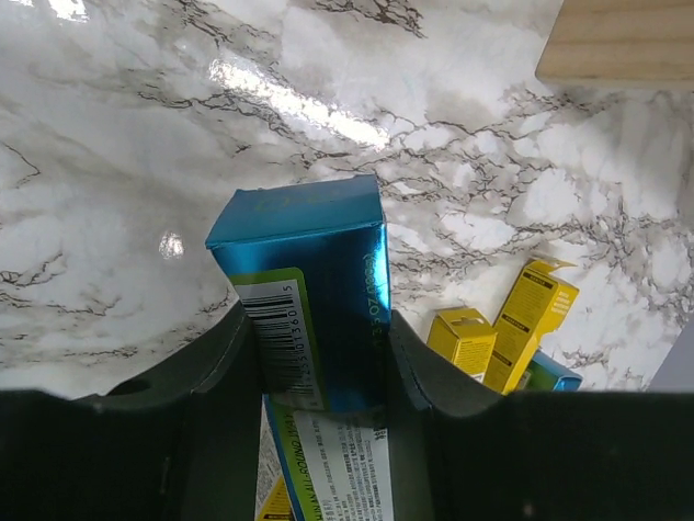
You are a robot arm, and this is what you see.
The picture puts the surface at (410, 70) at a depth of 233 mm.
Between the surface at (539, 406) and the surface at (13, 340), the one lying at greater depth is the surface at (13, 340).
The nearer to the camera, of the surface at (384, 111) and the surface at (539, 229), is the surface at (384, 111).
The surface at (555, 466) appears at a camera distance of 30 mm.
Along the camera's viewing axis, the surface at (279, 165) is 218 mm out.
